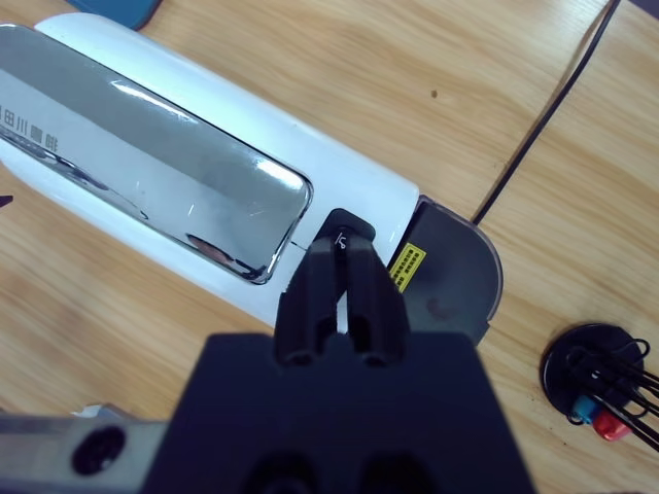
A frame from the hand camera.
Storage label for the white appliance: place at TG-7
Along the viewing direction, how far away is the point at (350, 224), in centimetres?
The camera is 12.3 cm from the point at (350, 224).
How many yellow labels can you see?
There is one yellow label.
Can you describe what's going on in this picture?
A dark gripper reaches over a white appliance with rounded ends and a shiny, reflective panel, which sits on a light wood-grain surface. A dark grey piece with a yellow label adjoins one end of the appliance, and a dark cable runs across the surface nearby. At the right edge there is a round black object with thin black rods and bits of blue and red.
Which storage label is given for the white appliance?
The white appliance's storage label is TG-7.
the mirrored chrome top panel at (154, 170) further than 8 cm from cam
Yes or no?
Yes
